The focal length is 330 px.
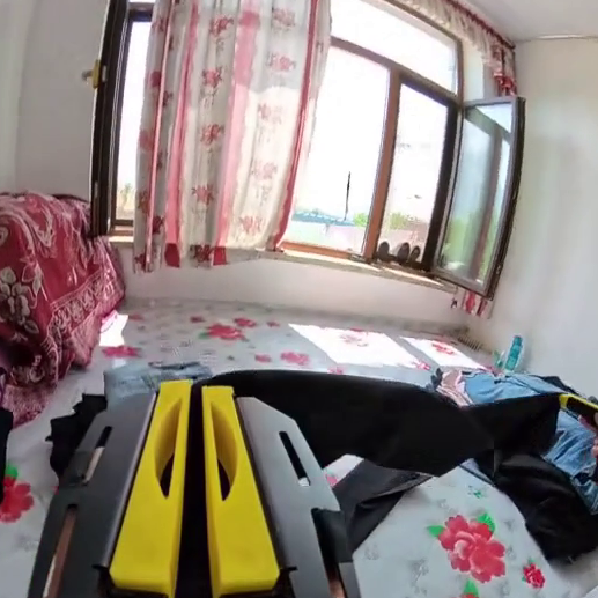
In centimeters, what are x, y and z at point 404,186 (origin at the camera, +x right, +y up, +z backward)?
(85.8, 89.9, -257.6)

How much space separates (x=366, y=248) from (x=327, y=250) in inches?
13.95

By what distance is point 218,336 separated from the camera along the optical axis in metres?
1.581

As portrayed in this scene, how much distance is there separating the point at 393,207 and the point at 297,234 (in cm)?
84.4

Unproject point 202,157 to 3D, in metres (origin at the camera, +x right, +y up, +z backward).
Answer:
(-0.477, 0.801, -1.711)

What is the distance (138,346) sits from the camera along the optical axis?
4.207ft

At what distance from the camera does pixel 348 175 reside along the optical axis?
237.6cm

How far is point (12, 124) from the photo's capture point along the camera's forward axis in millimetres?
1314

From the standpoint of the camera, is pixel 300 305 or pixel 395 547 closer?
pixel 395 547

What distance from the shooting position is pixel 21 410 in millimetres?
661

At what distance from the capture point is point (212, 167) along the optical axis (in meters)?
1.728

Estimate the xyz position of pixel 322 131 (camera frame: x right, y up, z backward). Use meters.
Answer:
(0.214, 1.156, -2.195)

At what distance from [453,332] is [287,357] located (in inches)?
77.09

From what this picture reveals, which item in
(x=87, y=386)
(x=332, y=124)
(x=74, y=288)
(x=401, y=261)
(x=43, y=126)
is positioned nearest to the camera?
(x=87, y=386)

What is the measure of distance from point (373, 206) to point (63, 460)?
2.499 metres

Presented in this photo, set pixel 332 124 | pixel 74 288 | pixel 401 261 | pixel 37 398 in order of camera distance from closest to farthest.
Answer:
pixel 37 398, pixel 74 288, pixel 332 124, pixel 401 261

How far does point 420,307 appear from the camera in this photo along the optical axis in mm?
2621

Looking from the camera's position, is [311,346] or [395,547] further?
[311,346]

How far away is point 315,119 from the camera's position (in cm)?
198.7

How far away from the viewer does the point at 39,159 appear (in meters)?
1.468

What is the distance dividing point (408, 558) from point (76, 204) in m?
1.909

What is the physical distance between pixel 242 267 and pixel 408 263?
4.873ft

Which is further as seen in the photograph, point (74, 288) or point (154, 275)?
point (154, 275)
